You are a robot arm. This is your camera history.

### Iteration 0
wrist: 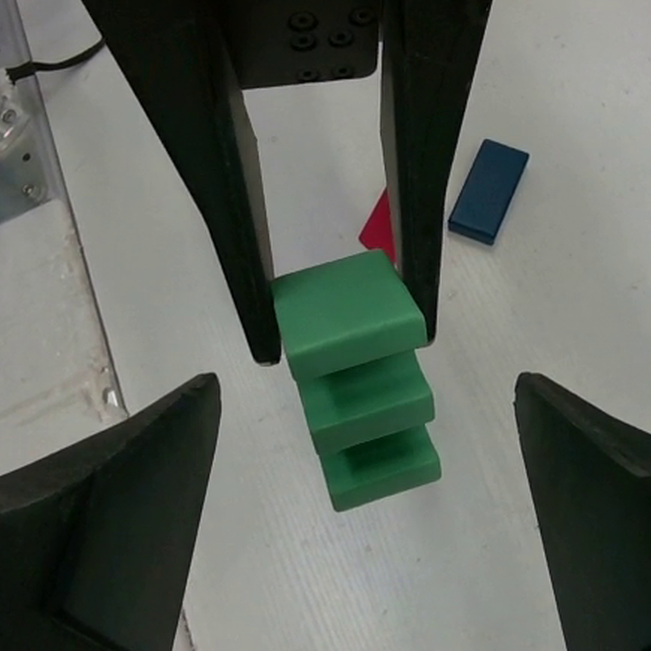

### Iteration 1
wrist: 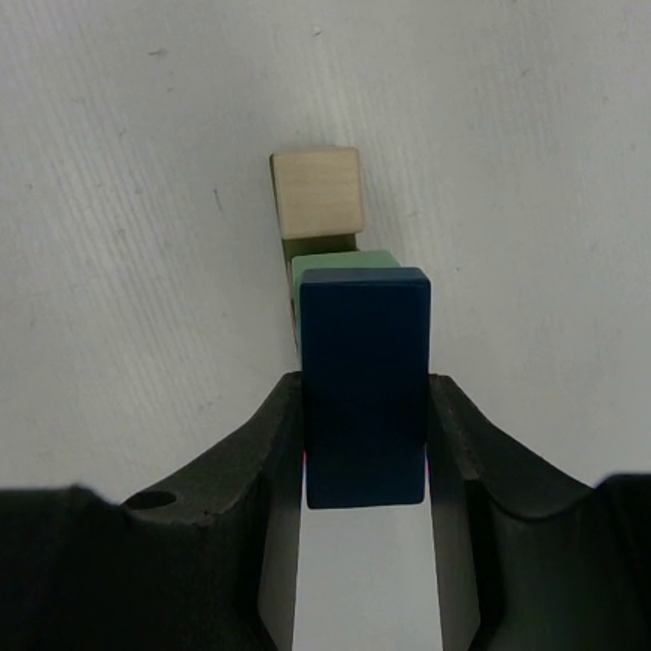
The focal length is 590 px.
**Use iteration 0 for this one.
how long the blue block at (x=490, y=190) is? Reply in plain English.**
My estimate is 6.1 centimeters.

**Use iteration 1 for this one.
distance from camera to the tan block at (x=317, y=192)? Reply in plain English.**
It's about 19.9 centimeters away.

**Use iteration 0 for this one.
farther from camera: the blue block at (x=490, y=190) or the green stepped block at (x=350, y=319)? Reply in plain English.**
The blue block, by depth.

